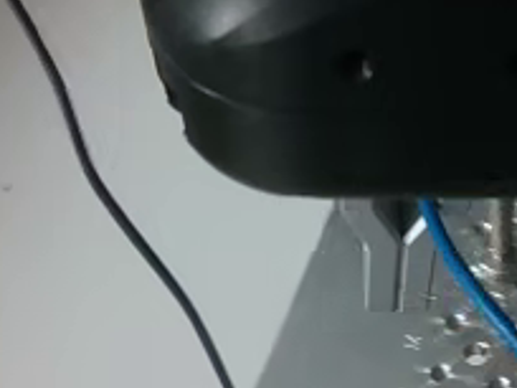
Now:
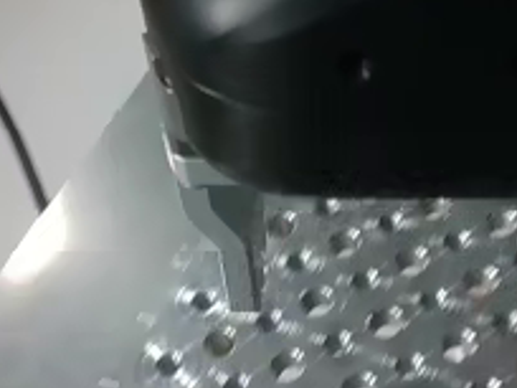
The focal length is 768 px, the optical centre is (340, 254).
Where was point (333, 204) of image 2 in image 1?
[508, 383]
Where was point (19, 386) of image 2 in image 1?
out of view
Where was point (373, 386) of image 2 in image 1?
out of view
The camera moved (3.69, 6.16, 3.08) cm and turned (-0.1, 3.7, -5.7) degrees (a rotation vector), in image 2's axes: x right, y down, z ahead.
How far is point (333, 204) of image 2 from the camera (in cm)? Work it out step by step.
Same point in image 1: (508, 383)
Lens distortion: small
Without the rotation = (508, 383) rotated by (0.1, -3.7, 5.7) degrees = (443, 394)
Parallax in y = 394 - 204 = 190 px
Pixels from centre = 394 - 254 = 140 px
Depth = (focal length * move down - pixels from centre * move ahead) / parallax = (768 * 6.16 - 140 * 3.08) / 190 = (4730.88 - 431.2) / 190 = 4299.68 / 190 = 22.6 cm
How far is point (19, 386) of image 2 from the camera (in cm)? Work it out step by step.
Same point in image 1: out of view, so can't triangulate
Depth by eye ~ 20.6 cm
